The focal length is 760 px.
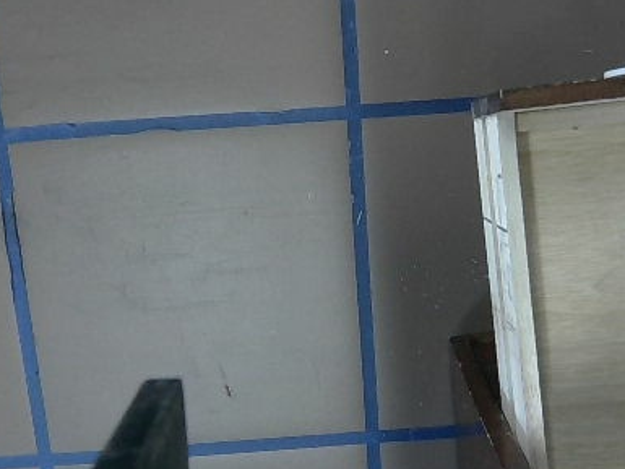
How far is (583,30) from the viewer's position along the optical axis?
49.2 cm

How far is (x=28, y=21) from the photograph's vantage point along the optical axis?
502 mm

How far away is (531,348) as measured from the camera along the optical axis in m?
0.373

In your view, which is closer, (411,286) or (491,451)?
(491,451)

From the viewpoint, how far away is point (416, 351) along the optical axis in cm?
54.3

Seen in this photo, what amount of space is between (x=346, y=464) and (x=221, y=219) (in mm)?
202

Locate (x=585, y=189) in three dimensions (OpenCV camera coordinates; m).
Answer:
(0.147, -0.024, 0.401)

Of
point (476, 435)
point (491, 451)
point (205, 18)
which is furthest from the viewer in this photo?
point (205, 18)

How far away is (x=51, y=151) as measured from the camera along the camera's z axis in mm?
520

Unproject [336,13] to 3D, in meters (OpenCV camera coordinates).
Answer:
(0.016, -0.146, 0.495)

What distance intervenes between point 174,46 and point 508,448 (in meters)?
0.323

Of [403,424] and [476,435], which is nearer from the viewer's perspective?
[476,435]

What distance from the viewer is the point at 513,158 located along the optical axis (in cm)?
35.3

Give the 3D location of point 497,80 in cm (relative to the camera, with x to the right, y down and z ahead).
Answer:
(12.4, -10.4, 50.1)

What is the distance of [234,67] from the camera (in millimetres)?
504

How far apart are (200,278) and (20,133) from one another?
0.506ft

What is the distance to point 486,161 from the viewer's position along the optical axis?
391 millimetres

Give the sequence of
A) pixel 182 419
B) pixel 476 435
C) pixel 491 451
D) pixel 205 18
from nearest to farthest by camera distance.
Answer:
pixel 182 419
pixel 491 451
pixel 476 435
pixel 205 18

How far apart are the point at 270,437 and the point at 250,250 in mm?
139

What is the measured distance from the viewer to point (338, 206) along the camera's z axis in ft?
1.715

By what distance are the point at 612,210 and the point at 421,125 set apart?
0.152 meters

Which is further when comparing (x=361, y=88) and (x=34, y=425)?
(x=34, y=425)

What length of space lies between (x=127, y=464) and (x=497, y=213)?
0.294m
